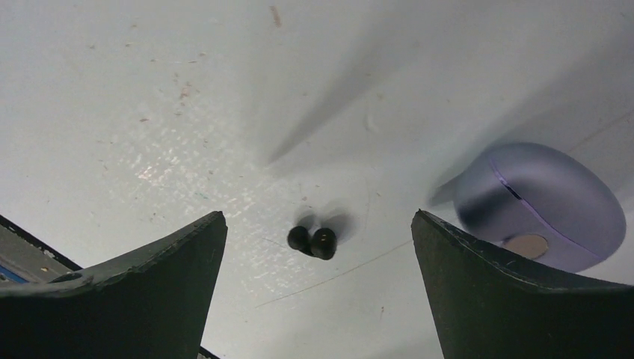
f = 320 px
### Give the depth of point (x=75, y=146) relative to the camera. (Unit: inches)
6.8 inches

### Which is farther out, point (x=336, y=85) or point (x=235, y=301)?
point (x=235, y=301)

### Which would the camera see as farther away: point (x=535, y=238) or point (x=286, y=333)?
point (x=286, y=333)

### Checking: how far is point (x=547, y=66) from my camera right now in inches?
4.4 inches

### Report the point-to-point distance between point (x=369, y=136) and point (x=535, y=238). (Unit: inches)
3.0 inches

### Camera distance of point (x=369, y=136) in inches?
5.4 inches

